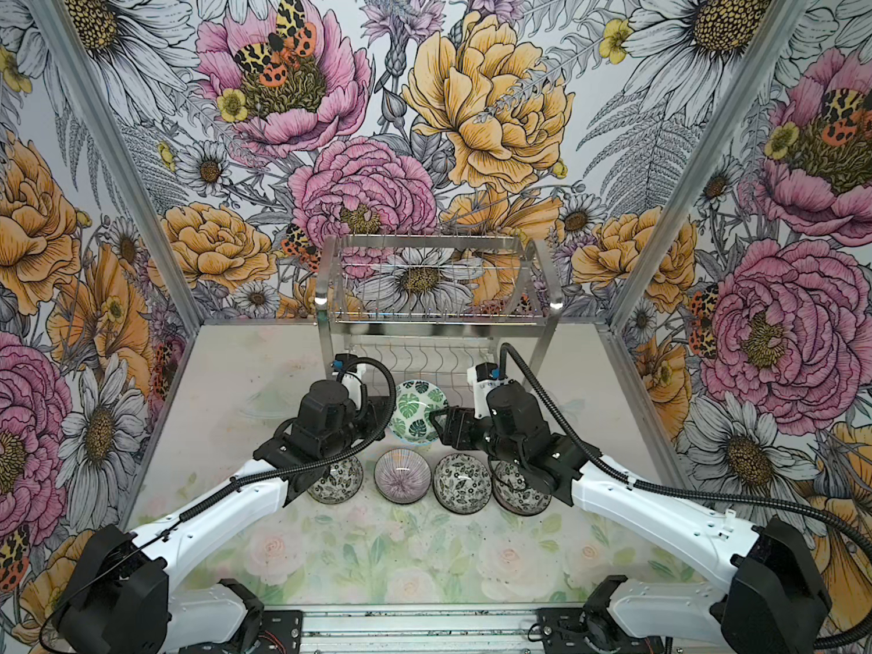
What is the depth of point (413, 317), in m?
1.271
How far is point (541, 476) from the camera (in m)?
0.581
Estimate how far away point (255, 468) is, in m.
0.566
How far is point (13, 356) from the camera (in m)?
0.660
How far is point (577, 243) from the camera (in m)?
1.093
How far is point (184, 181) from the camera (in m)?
0.949
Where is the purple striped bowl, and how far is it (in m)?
(402, 476), 0.913 m
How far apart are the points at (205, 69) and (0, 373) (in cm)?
61.0
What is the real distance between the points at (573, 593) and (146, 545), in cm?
72.5
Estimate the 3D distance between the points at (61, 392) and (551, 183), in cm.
104.4
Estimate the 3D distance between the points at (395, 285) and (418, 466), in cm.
50.0
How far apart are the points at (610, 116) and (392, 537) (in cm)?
93.1
